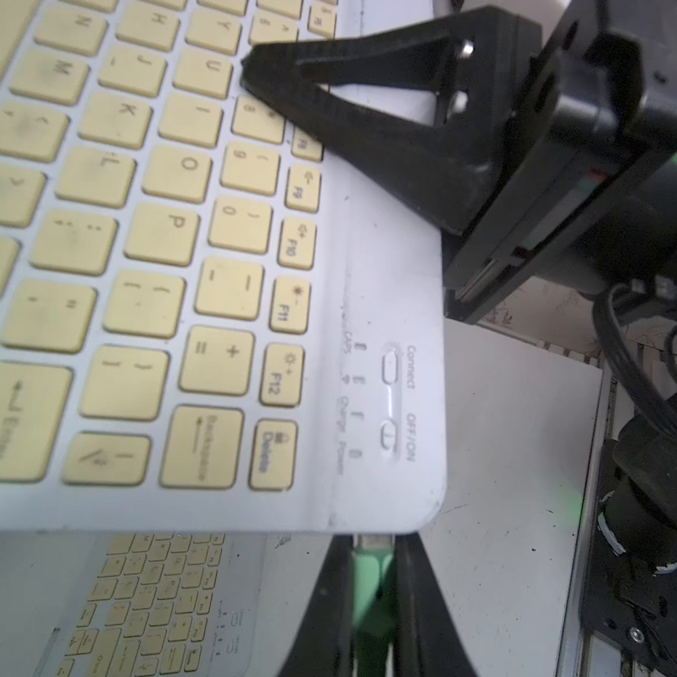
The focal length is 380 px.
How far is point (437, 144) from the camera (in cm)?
9.8
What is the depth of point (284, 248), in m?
0.098
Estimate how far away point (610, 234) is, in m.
0.109
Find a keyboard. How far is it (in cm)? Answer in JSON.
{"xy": [161, 610], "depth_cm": 29.7}
